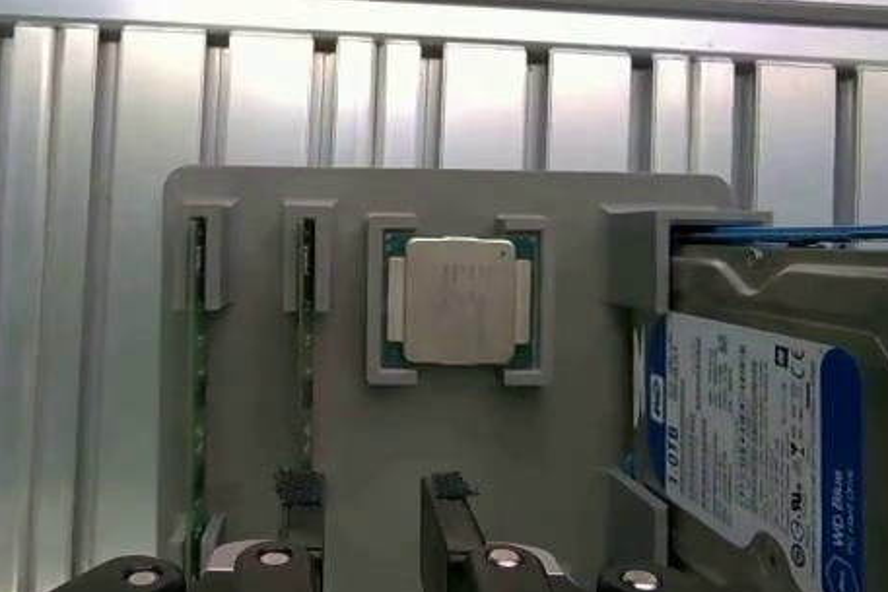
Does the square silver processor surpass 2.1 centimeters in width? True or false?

true

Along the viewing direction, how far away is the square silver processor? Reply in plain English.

Measured from the camera, the square silver processor is 26.2 centimeters away.

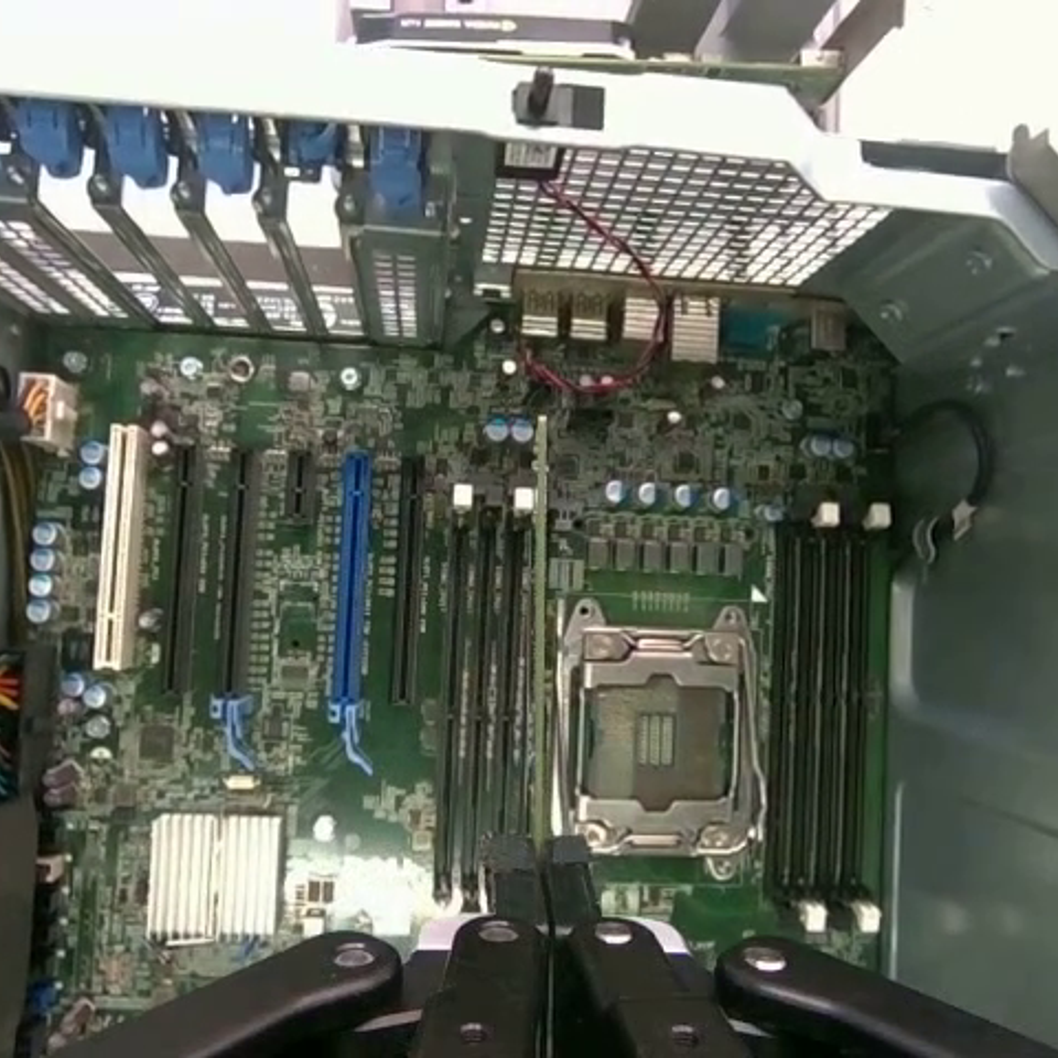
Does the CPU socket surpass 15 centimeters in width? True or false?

false

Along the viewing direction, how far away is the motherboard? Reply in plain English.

Measured from the camera, the motherboard is 32.0 centimeters away.

